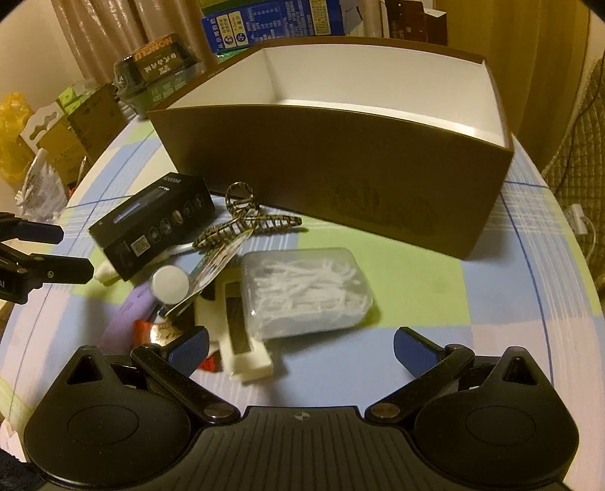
For this image, determine the depth of the spot at pixel (352, 228). I need it in cm. about 25.9 centimetres
Between the spot at pixel (291, 467) and the spot at pixel (520, 248), which is nearer the lens? the spot at pixel (291, 467)
Roughly how far is the spot at pixel (291, 467) from the spot at pixel (352, 228) in the actual scene (cm)? about 23.3 centimetres
